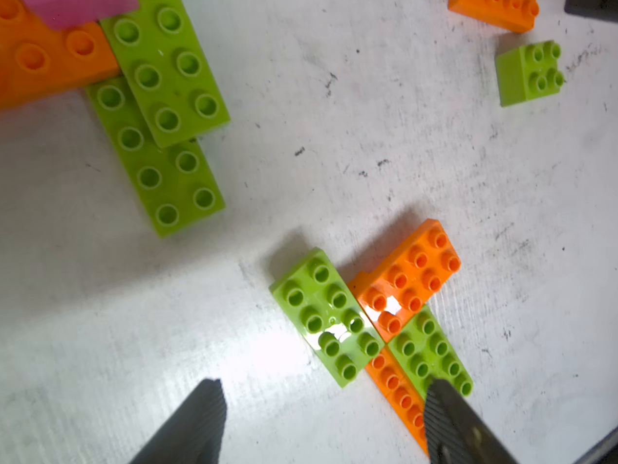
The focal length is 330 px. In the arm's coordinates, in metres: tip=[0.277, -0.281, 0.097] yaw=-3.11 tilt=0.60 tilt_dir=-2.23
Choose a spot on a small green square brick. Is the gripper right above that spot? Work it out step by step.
Small green square brick: pixel (312, 294)
Going straight down, the gripper lands at: (262, 311)
Gap right in the picture: about 0.020 m
Gap up in the picture: about 0.010 m
Picture right, in the arm's axes = (cos(yaw), sin(yaw)) = (cos(-3.11), sin(-3.11)) = (-1.000, -0.032)
Picture up, in the arm's axes = (-sin(yaw), cos(yaw)) = (0.032, -1.000)
Move = gap right * picture right + gap up * picture up = 0.020 * (-1.000, -0.032) + 0.010 * (0.032, -1.000) = (-0.020, -0.011) m
New position = tip + move = (0.277, -0.281) + (-0.020, -0.011) = (0.257, -0.292) m
Distance to move = sqrt((-0.020)^2 + (-0.011)^2) = 0.023 m
Lined up (within 0.02 m)? 0.023 >= 0.02, so no
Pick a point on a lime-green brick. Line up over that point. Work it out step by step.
Lime-green brick: pixel (169, 173)
Going straight down, the gripper lands at: (262, 311)
Gap right in the picture: about -0.043 m
Gap up in the picture: about 0.064 m
Picture right, in the arm's axes = (cos(yaw), sin(yaw)) = (cos(-3.11), sin(-3.11)) = (-1.000, -0.032)
Picture up, in the arm's axes = (-sin(yaw), cos(yaw)) = (0.032, -1.000)
Move = gap right * picture right + gap up * picture up = -0.043 * (-1.000, -0.032) + 0.064 * (0.032, -1.000) = (0.045, -0.063) m
New position = tip + move = (0.277, -0.281) + (0.045, -0.063) = (0.322, -0.344) m
Distance to move = sqrt(0.045^2 + (-0.063)^2) = 0.077 m
Lined up to begin with (within 0.02 m)? 0.077 >= 0.02, so no
